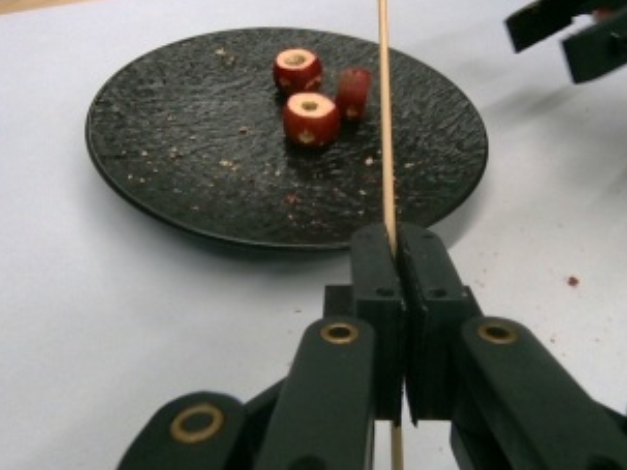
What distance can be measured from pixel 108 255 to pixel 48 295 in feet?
0.087

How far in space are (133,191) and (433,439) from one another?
150 mm

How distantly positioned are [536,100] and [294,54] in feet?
0.595

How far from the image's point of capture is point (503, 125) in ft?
0.959

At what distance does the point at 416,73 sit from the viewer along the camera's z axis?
11.30 inches

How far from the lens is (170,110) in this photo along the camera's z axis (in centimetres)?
25.1

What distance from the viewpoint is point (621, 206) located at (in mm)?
240

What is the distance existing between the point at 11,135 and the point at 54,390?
16.0 centimetres

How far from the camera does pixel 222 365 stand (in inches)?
6.49

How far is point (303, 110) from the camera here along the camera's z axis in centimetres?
23.3

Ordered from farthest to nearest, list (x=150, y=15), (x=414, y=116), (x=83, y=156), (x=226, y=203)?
(x=150, y=15) > (x=414, y=116) > (x=83, y=156) > (x=226, y=203)

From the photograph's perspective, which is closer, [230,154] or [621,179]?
[230,154]

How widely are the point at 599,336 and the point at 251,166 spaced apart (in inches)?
6.95

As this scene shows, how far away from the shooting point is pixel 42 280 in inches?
7.36

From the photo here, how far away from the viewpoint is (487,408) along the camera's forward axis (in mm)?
59

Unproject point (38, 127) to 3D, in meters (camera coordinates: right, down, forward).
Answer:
(-0.151, -0.059, 0.258)

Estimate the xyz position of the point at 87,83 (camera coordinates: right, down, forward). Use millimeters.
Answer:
(-141, -95, 292)

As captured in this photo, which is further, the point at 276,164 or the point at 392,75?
the point at 392,75

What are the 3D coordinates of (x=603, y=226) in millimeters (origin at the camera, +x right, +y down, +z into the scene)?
(155, -5, 228)

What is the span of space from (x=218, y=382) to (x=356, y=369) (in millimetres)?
111

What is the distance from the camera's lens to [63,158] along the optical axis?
0.240 meters

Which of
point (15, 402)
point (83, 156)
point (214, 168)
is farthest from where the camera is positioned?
point (83, 156)

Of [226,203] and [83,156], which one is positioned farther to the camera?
[83,156]
